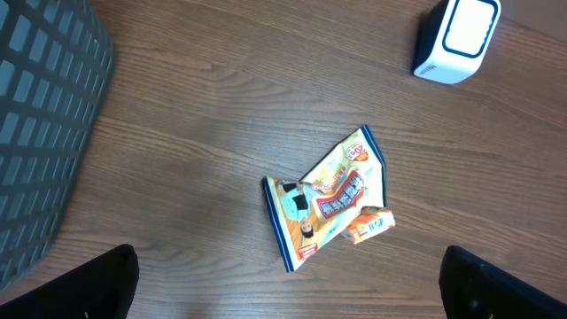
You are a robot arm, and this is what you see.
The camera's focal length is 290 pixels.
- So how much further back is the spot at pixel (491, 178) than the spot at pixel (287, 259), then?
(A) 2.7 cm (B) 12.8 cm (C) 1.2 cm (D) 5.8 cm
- B
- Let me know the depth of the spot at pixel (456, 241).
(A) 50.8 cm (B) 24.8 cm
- A
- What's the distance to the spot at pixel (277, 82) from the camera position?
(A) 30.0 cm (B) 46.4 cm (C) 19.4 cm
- B
